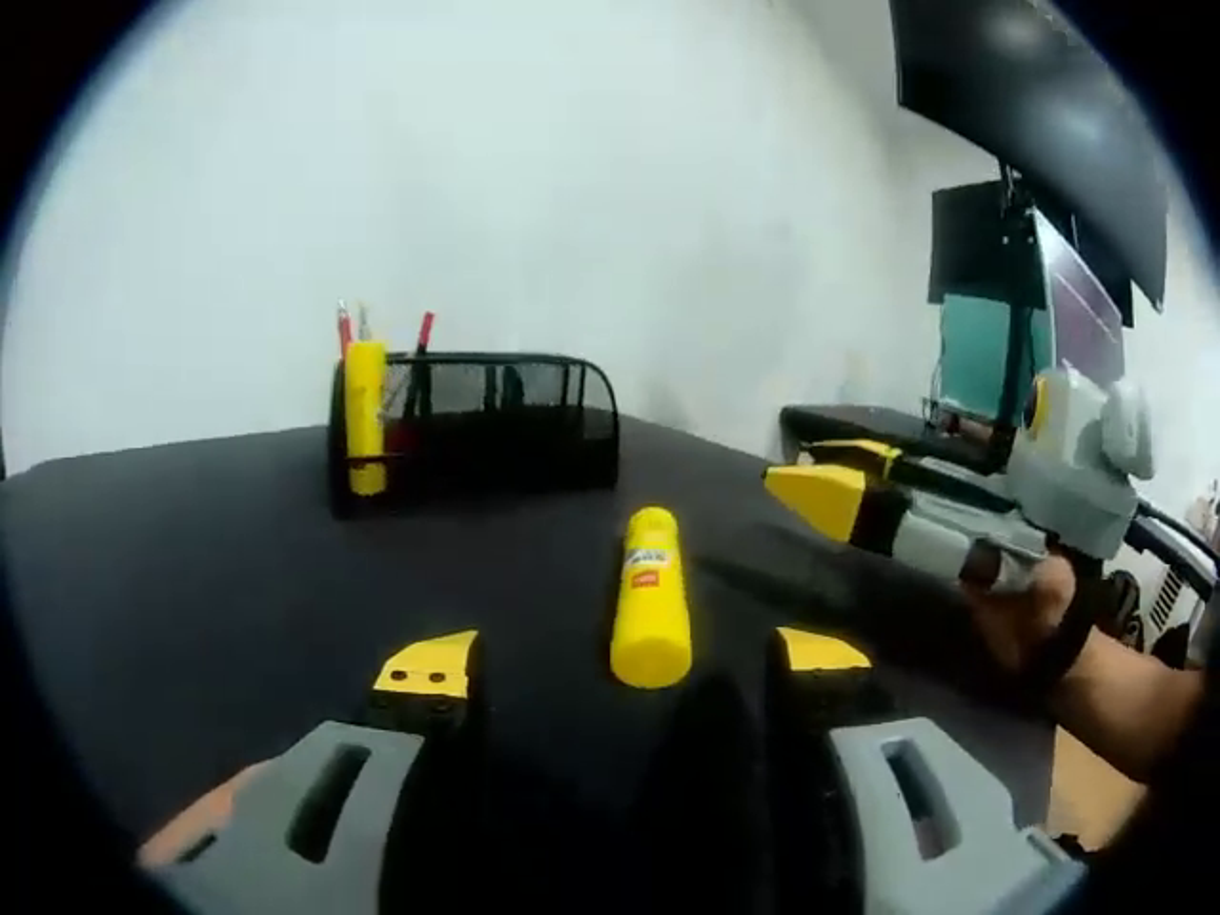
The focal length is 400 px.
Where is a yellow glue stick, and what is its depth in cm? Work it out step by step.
Location: (650, 595)
Endpoints: (618, 597), (687, 597)
Size in the image = 687 - 618 = 69 px
Physical size: about 2.7 cm
Depth = focal length * physical size / size in the image = 400 * 2.7 / 69 = 15.7 cm
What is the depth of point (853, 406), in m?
1.355
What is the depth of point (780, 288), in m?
0.937
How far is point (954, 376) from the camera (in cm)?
63.8
